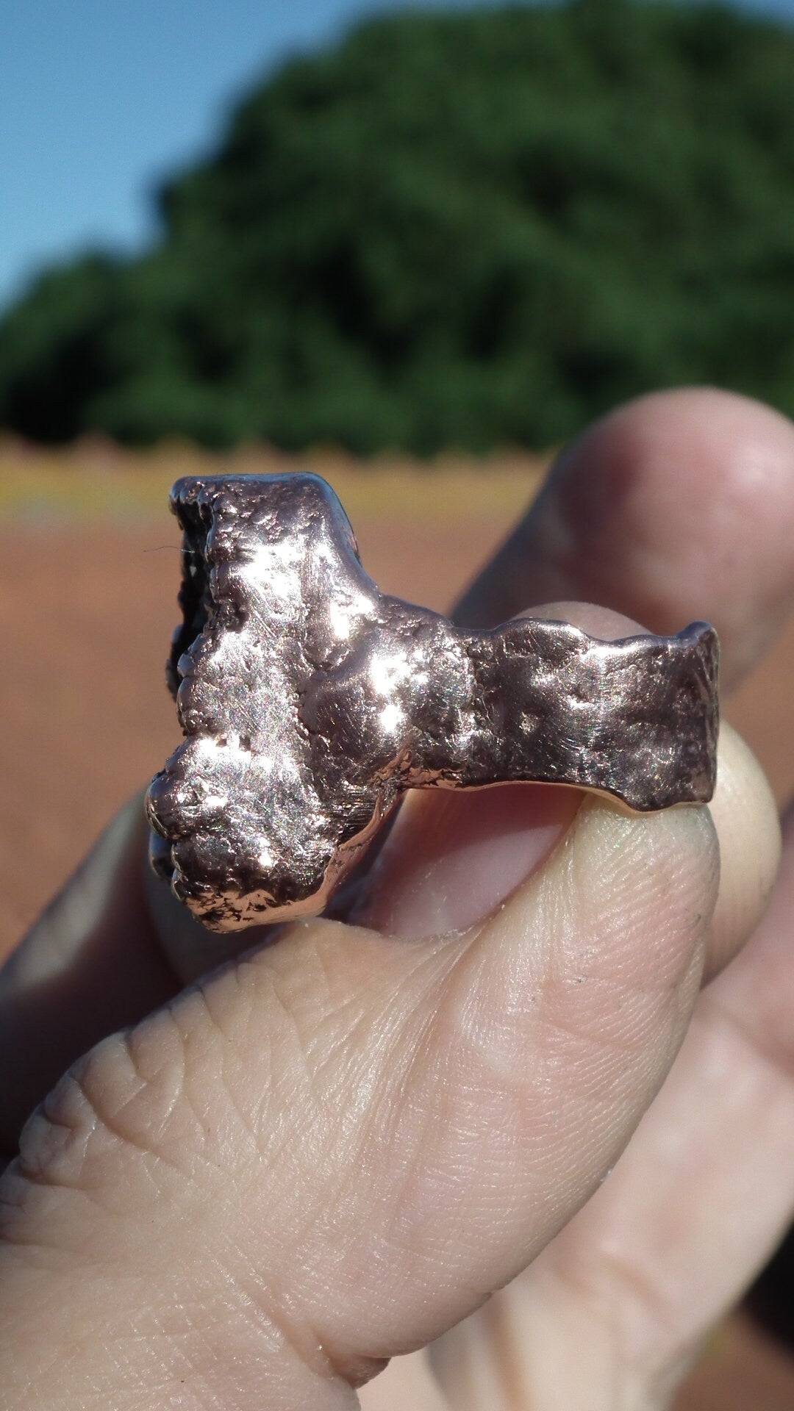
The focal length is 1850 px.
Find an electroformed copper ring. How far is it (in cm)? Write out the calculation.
Pixel: (380, 703)
Edges: (177, 699), (715, 716)
Size in the image = sqrt((715 - 177)^2 + (716 - 699)^2) = 538 px
Actual size: about 2.7 cm
Distance from the camera = focal length * actual size / size in the image = 1850 * 2.7 / 538 = 9.3 cm
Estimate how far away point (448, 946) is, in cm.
9.1
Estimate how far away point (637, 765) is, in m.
0.091
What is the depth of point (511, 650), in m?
0.092
